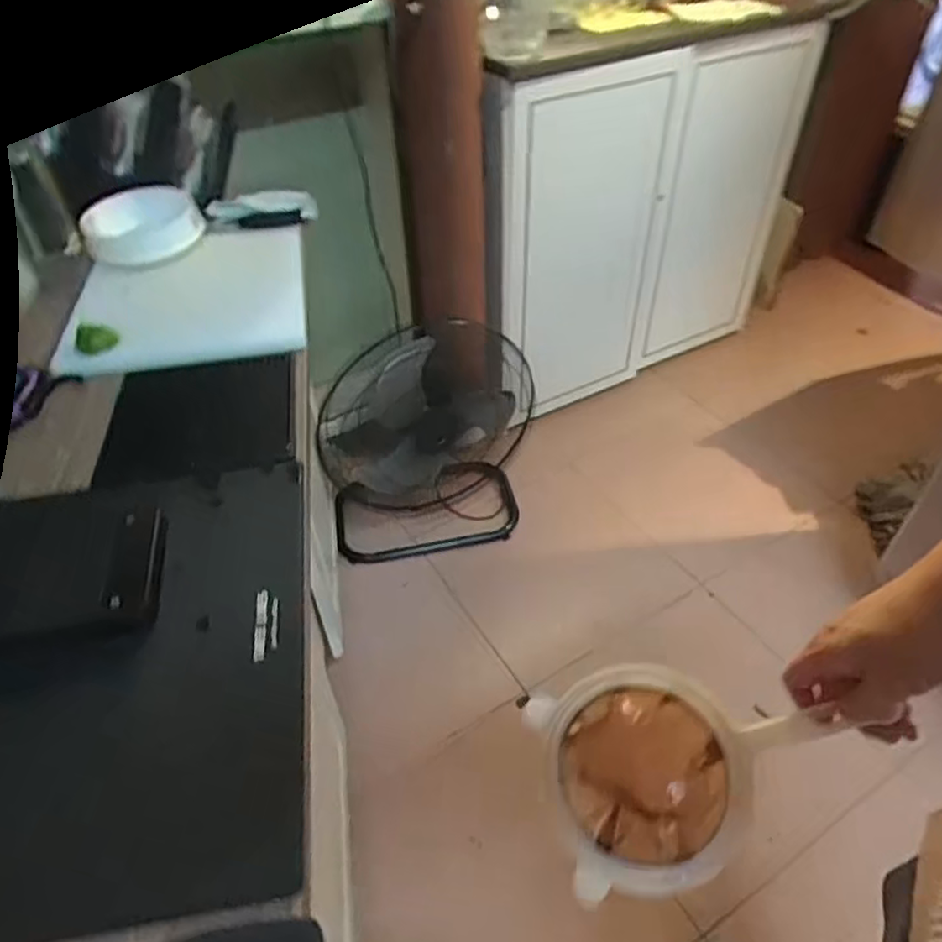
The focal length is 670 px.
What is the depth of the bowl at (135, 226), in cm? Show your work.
Endpoints: (84, 243), (200, 209)
Actual size: about 18.5 cm
Size in pixels = sqrt((200 - 84)^2 + (243 - 209)^2) = 121 px
Depth = focal length * actual size / size in pixels = 670 * 18.5 / 121 = 102.4 cm
